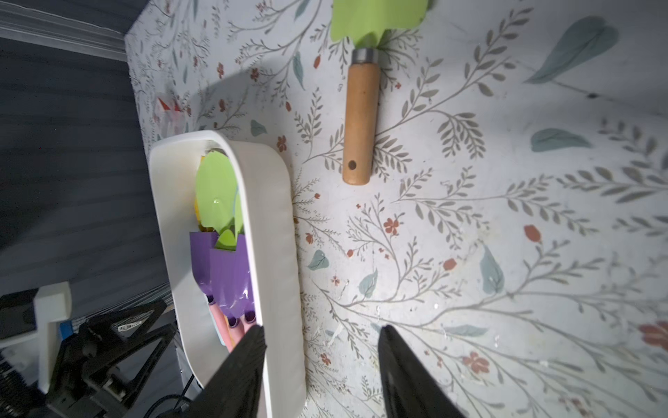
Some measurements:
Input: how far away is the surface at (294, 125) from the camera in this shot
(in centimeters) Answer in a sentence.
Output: In this image, the depth of the surface at (294, 125) is roughly 23.9cm.
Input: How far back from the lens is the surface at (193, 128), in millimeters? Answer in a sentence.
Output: The range from the camera to the surface at (193, 128) is 385mm.
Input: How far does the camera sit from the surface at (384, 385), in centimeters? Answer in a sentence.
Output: In this image, the depth of the surface at (384, 385) is roughly 8.9cm.
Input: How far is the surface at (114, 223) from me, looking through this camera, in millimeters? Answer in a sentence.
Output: The z-distance from the camera to the surface at (114, 223) is 606mm.
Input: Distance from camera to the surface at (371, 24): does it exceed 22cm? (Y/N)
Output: N.
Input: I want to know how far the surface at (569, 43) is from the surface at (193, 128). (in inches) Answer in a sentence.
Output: In the real scene, the surface at (569, 43) and the surface at (193, 128) are separated by 17.0in, point to point.
